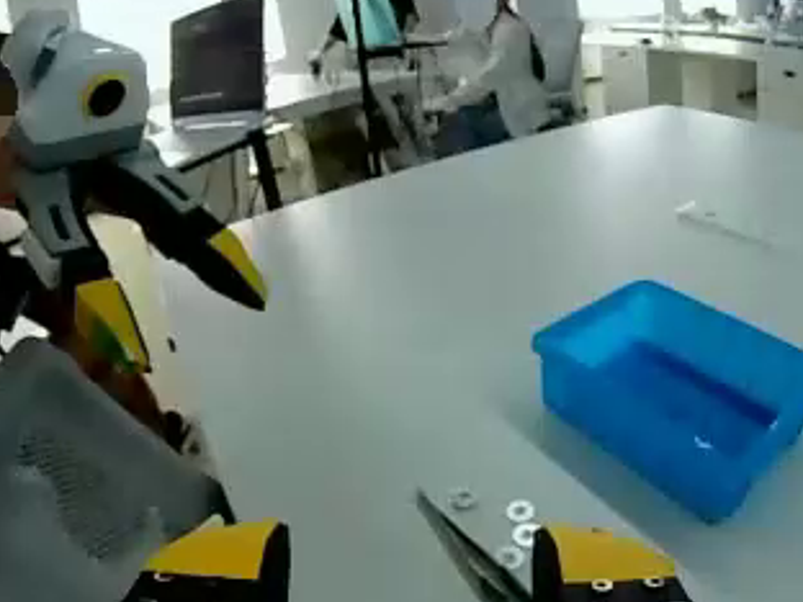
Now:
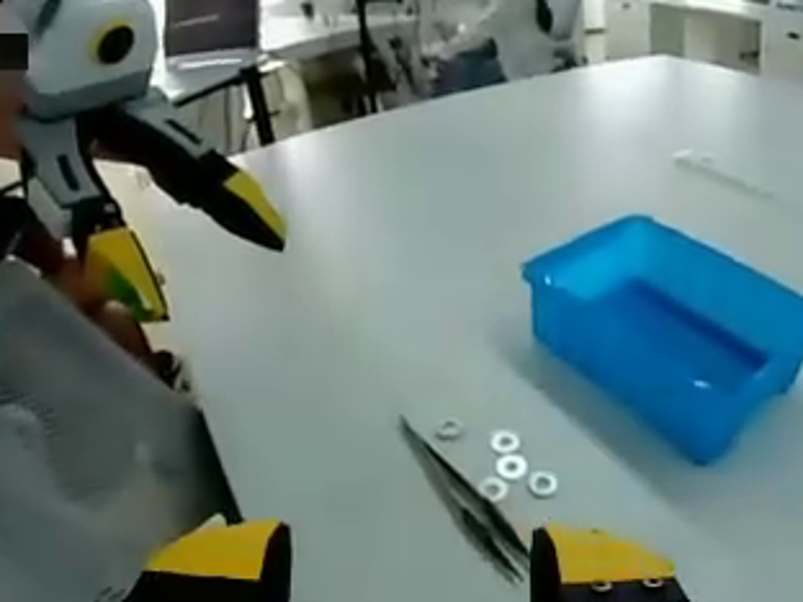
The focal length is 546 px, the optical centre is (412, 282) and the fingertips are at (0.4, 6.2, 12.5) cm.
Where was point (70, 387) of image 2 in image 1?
[86, 454]
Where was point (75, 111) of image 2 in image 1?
[67, 162]
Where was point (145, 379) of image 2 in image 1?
[156, 445]
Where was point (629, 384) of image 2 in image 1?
[640, 449]
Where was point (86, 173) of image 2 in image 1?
[76, 224]
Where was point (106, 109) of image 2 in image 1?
[98, 161]
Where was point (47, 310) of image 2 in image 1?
[65, 382]
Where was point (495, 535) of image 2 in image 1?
[513, 601]
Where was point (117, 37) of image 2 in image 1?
[108, 90]
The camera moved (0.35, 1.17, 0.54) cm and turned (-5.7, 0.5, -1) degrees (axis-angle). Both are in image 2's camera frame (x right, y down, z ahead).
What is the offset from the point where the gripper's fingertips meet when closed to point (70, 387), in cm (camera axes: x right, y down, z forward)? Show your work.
Same point in image 1: (86, 454)
Lens distortion: too large to triangulate
Depth by eye ~ 25.1 cm
Right of the camera ~ -18.6 cm
Down from the camera ~ 5.7 cm
Offset = (right, down, depth) - fingertips = (-18.6, 5.7, 25.1) - (0.4, 6.2, 12.5) = (-19.0, -0.5, 12.6) cm
Between the fingers? no
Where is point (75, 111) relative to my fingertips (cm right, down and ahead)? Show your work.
Same point in image 1: (67, 162)
Lens distortion: too large to triangulate
Depth by eye ~ 23.8 cm
Right of the camera ~ -17.7 cm
Down from the camera ~ -9.0 cm
Offset = (right, down, depth) - fingertips = (-17.7, -9.0, 23.8) - (0.4, 6.2, 12.5) = (-18.1, -15.2, 11.3) cm
Between the fingers? no
